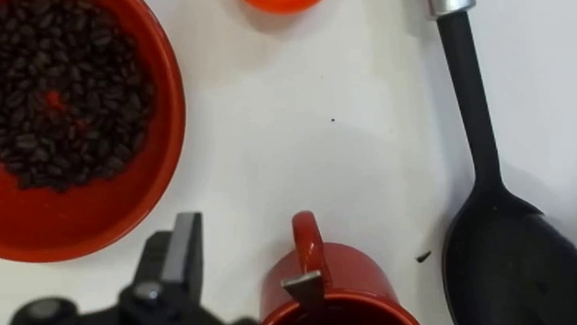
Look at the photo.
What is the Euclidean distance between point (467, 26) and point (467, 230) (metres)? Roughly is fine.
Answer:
0.11 m.
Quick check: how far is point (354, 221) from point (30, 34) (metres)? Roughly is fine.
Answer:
0.21 m.
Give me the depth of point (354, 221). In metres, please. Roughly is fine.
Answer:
0.35 m.
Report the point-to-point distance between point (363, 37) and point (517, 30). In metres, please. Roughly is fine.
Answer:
0.08 m.
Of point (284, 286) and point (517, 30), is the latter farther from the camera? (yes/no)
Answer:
Yes.
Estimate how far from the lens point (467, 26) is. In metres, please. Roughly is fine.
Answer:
0.30 m.
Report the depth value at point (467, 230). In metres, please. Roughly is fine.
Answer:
0.32 m.
